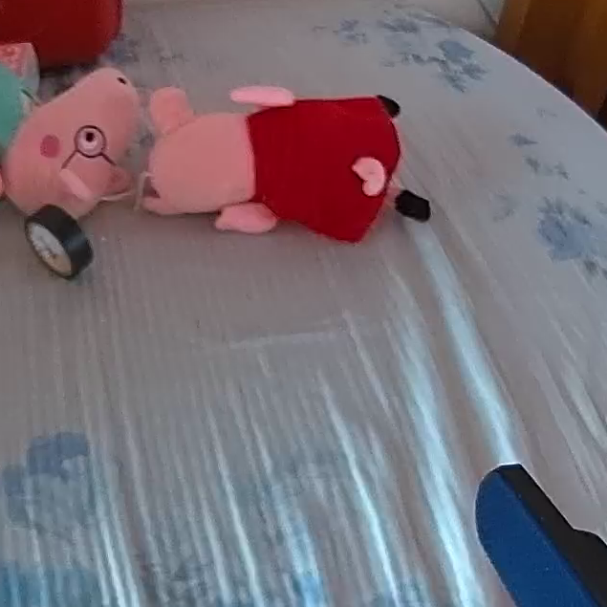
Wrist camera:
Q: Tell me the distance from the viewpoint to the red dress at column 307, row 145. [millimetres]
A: 402 millimetres
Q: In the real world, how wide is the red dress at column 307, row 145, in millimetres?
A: 100 millimetres
